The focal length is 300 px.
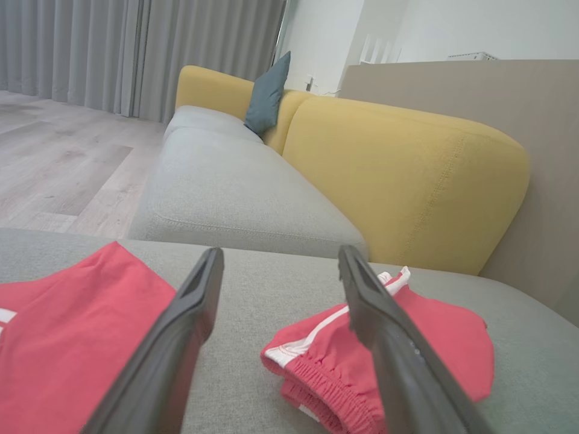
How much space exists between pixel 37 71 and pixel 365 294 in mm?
3988

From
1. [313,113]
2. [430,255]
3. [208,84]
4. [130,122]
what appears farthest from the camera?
[130,122]

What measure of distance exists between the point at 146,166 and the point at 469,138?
1775 mm

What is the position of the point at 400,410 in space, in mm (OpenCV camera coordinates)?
(23, 40, 59)

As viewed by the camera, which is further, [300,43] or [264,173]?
[300,43]

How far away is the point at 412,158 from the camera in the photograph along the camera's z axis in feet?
2.394

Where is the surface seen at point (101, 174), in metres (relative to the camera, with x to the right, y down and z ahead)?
(-0.998, -0.227, 1.526)

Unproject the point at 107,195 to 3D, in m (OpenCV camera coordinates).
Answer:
(-0.830, -0.099, 1.311)

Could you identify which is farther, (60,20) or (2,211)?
(60,20)

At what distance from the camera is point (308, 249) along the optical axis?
0.667 metres

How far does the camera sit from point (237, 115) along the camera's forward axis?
2713 mm

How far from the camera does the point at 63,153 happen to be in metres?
1.638

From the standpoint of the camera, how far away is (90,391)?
17.1 cm

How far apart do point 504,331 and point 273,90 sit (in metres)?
1.683

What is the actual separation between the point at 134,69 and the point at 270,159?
2684 millimetres

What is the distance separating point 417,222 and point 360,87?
3.822 ft

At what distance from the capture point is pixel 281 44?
3203 mm

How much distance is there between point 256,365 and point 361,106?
1.001 m

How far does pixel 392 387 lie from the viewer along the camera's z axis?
0.211 feet

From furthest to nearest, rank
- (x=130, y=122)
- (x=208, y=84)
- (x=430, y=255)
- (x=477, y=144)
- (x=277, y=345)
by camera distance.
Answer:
(x=130, y=122) > (x=208, y=84) > (x=430, y=255) > (x=477, y=144) > (x=277, y=345)

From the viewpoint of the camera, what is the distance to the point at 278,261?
17.79 inches

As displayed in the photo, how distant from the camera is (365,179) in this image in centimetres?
88.6
